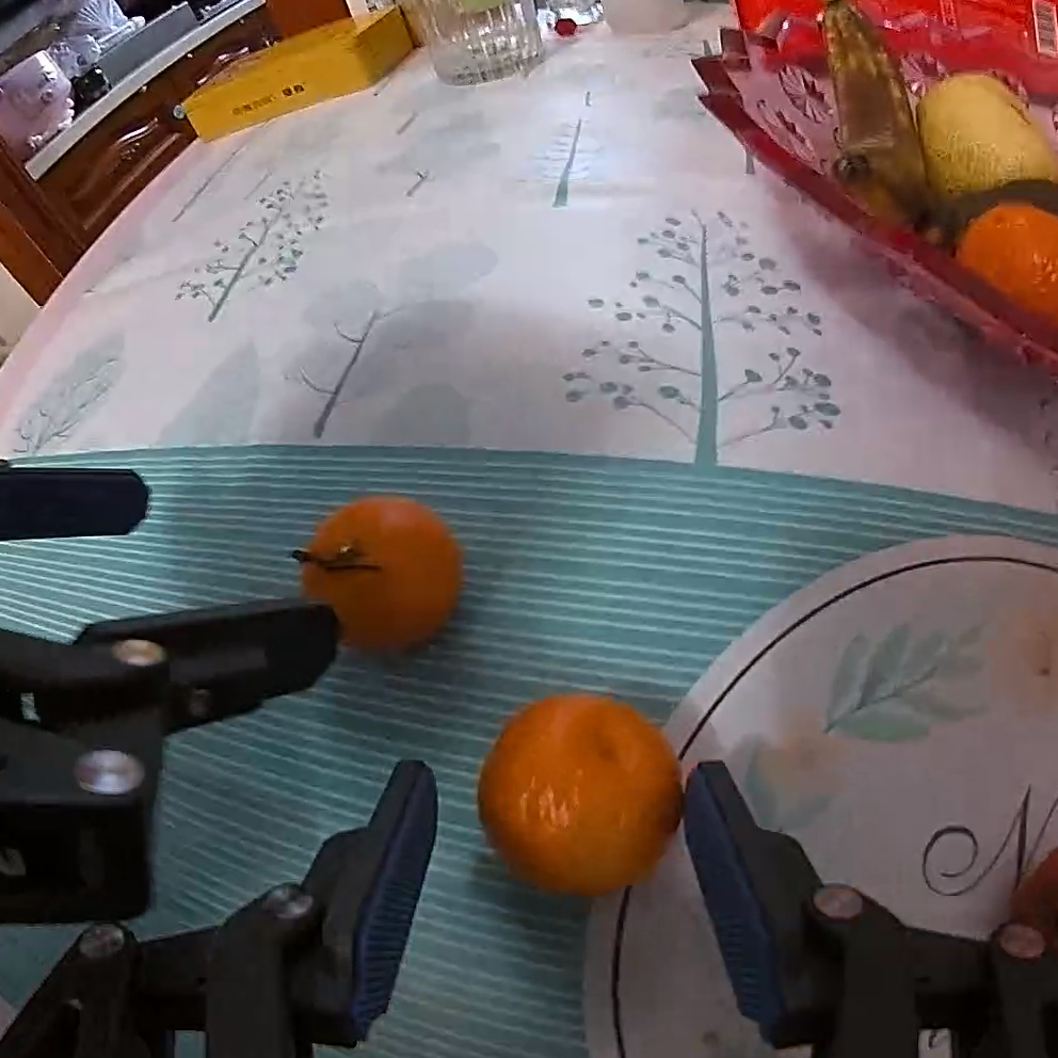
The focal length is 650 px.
- Which of the small orange @ (581,798) or the white printed circle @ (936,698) would a right-to-left scan of the image pass over second? Format: JSON
- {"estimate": "the small orange"}
- Going by the picture, should the white printed circle be shifted left or right to make it more off-centre? Format: JSON
- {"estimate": "right"}
- Pulling the tangerine @ (1031,254) toward the side edge of the photo it's farthest from: right or left? Format: JSON
- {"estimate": "left"}
- Imagine arms parked at each side of the frame. Which arm, left or right, would need to stretch less to reach the tangerine @ (1031,254)? Format: JSON
- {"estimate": "right"}
